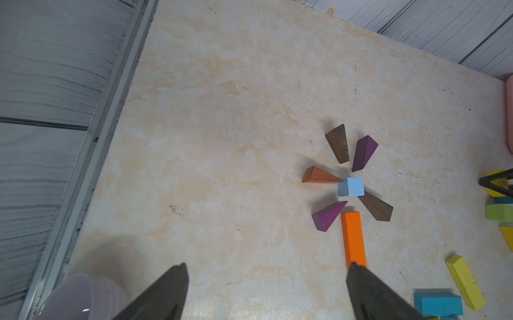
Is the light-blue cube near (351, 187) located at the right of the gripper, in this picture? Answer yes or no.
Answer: Yes.
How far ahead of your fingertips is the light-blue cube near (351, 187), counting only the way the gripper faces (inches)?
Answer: 7.7
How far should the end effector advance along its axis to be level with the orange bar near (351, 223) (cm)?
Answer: 17.3
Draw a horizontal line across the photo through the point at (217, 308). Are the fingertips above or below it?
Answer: Above.
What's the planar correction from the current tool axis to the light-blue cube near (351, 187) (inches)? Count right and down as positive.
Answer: (5.9, 2.9)
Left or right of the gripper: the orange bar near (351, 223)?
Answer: right
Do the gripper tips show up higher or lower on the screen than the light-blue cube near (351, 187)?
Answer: Lower.
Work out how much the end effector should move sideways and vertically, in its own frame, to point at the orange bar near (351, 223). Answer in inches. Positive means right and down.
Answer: (6.0, 5.1)
